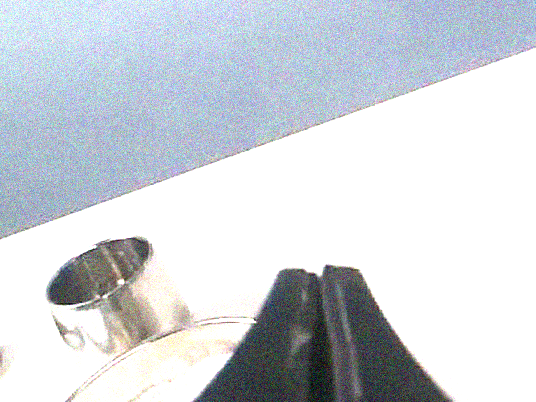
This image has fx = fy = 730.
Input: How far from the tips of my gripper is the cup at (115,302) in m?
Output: 0.326 m
